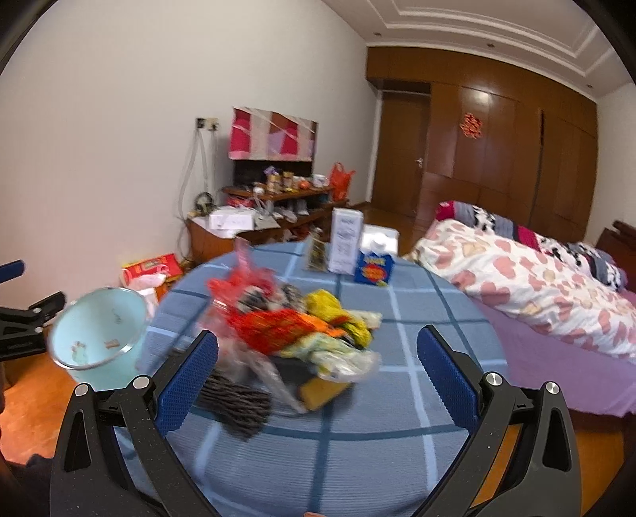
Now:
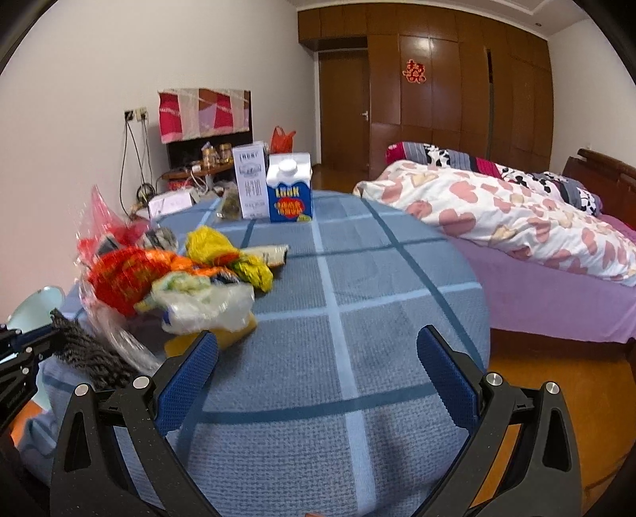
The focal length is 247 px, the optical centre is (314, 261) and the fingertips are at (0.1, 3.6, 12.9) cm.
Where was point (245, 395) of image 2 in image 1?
[357, 421]
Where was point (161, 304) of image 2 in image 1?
[318, 359]
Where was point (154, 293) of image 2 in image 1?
[306, 349]
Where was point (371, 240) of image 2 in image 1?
[435, 314]
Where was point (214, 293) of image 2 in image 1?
[357, 357]
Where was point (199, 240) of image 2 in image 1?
[322, 302]
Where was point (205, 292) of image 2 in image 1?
[349, 355]
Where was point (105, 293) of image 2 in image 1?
[255, 340]
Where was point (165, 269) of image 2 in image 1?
[311, 329]
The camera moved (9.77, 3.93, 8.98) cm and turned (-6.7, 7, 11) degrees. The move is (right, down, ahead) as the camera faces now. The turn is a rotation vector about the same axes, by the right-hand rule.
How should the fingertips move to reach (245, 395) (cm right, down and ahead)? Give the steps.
In image 1: (357, 421)
Lens distortion: too large to triangulate
Depth by eye: about 15.0 cm
Right of the camera: about -4.8 cm
Down from the camera: about 9.4 cm
Offset = (right, down, depth) - fingertips = (-4.8, 9.4, 15.0) - (0.1, 3.6, 12.9) = (-4.9, 5.8, 2.1) cm
Would closing now pinch that exact spot? no
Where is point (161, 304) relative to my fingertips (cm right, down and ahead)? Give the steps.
In image 1: (318, 359)
Lens distortion: too large to triangulate
Depth by eye: about 14.2 cm
Right of the camera: about -10.4 cm
Down from the camera: about 2.9 cm
Offset = (right, down, depth) - fingertips = (-10.4, 2.9, 14.2) - (0.1, 3.6, 12.9) = (-10.5, -0.7, 1.3) cm
Would closing now pinch that exact spot? no
